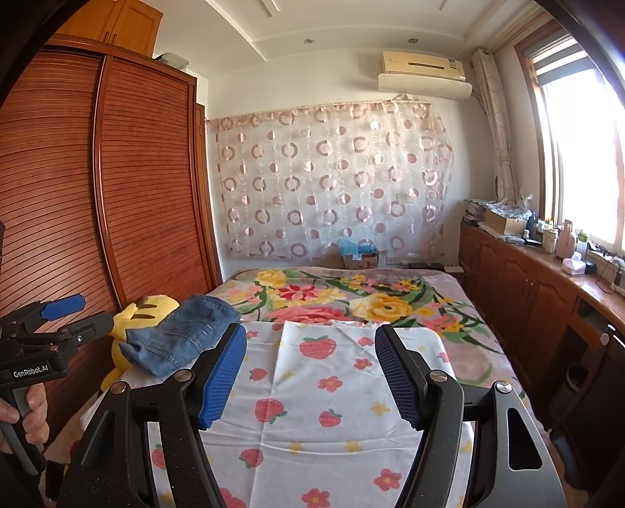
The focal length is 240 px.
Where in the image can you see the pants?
(187,332)

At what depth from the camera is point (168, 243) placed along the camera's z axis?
103.6 cm

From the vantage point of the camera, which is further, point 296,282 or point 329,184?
point 329,184

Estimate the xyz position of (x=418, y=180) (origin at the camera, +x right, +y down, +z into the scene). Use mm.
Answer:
(955, -767, 1867)

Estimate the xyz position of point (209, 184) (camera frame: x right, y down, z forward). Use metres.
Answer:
(-0.993, -0.824, 2.134)

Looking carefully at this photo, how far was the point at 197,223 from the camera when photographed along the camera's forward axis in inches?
50.42

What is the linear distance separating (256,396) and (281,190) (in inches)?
77.13

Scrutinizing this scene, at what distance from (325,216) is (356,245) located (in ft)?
1.23

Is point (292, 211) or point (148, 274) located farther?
point (292, 211)

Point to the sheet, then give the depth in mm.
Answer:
[312,390], 375 mm

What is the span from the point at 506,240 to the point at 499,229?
0.15 m

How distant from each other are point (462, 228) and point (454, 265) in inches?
14.93

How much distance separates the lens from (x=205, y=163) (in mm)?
2005

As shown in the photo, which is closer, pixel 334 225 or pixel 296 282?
pixel 296 282

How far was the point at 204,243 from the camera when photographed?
1365mm

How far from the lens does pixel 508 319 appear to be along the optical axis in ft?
3.92

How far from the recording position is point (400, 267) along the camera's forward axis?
207.5 cm

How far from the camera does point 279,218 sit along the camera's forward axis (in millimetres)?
2175

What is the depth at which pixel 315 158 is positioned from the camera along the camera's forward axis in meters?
1.96
